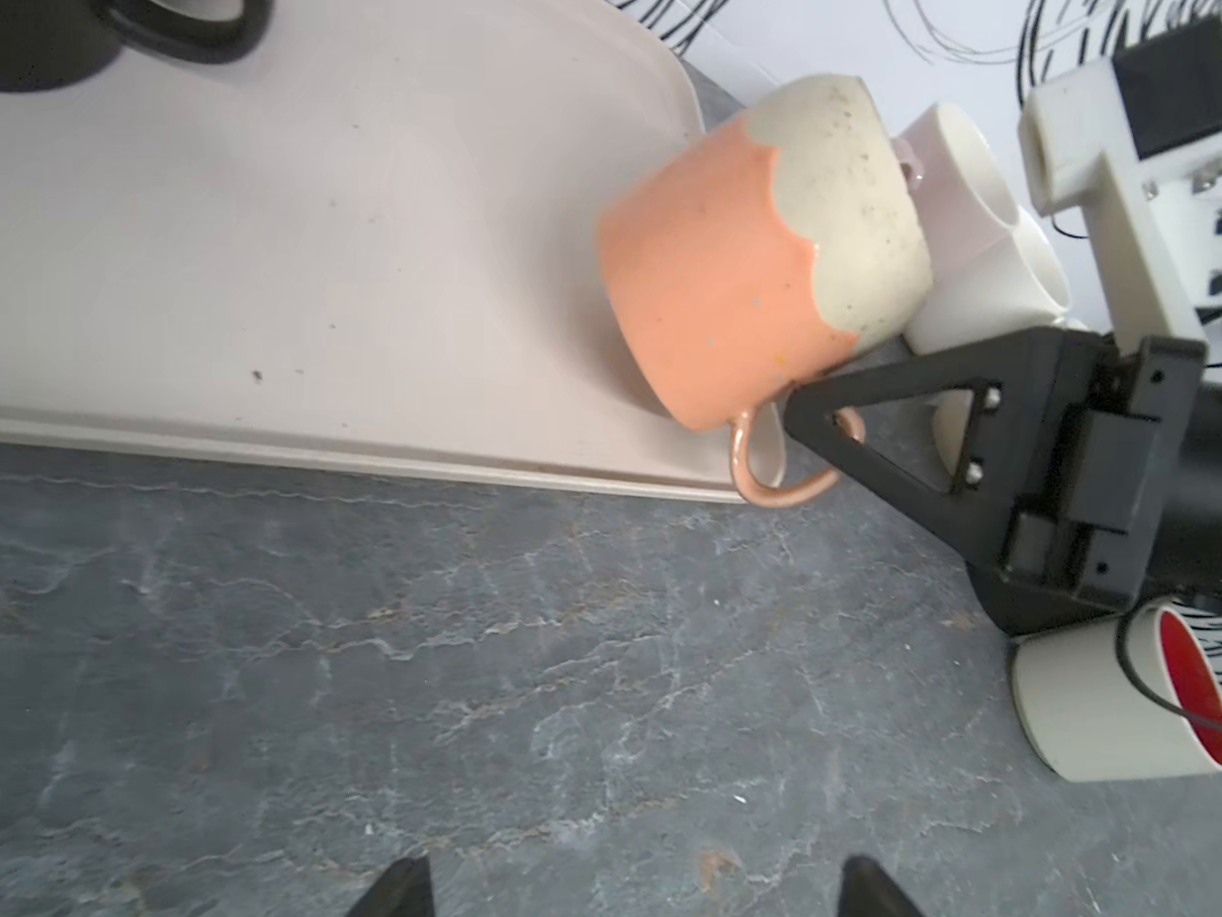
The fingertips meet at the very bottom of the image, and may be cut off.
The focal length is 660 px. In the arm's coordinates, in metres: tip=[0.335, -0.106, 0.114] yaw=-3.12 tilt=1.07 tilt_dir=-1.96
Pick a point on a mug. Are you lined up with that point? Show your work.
Mug: at (732, 263)
Where the gripper would land if lowered straight down: (380, 881)
Error right in the picture ≈ 0.053 m
Error up in the picture ≈ 0.159 m
Picture right, in the arm's axes = (cos(yaw), sin(yaw)) = (cos(-3.12), sin(-3.12)) = (-1.000, -0.022)
Picture up, in the arm's axes = (-sin(yaw), cos(yaw)) = (0.022, -1.000)
Move = error right · picture right + error up · picture up = 0.053 · (-1.000, -0.022) + 0.159 · (0.022, -1.000) = (-0.050, -0.160) m
Goal = tip + move = (0.335, -0.106) + (-0.050, -0.160) = (0.285, -0.266) m
Length of the move = √((-0.050)² + (-0.160)²) = 0.168 m
Lined up (within 0.02 m)? 0.168 ≥ 0.02, so no
